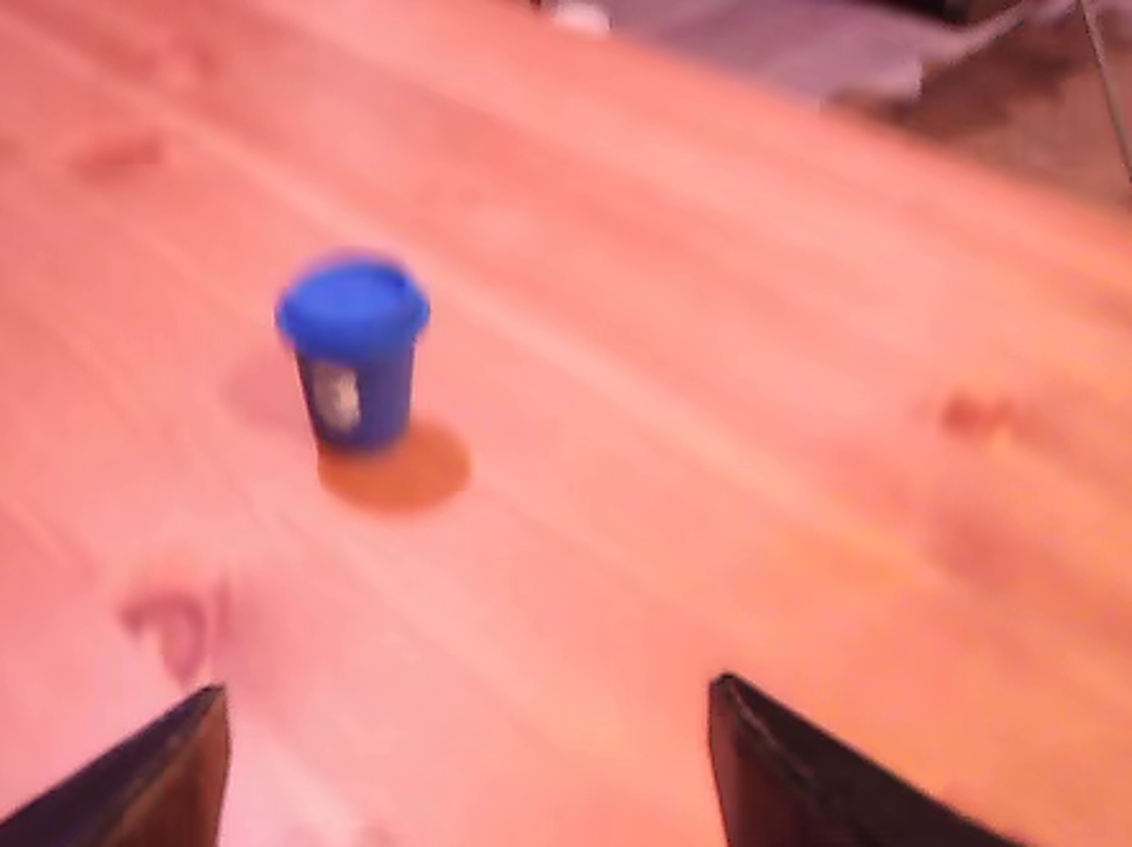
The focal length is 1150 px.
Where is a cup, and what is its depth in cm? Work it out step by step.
Location: (354, 316)
Endpoints: (336, 262), (395, 439)
Apparent span = √((395 − 336)² + (439 − 262)²) = 187 px
Real span ≈ 4.6 cm
Depth = focal length × real span / apparent span = 1150 × 4.6 / 187 = 28.3 cm
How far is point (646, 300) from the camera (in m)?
0.339
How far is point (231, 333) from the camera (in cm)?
33.1
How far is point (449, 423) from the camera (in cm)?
29.8
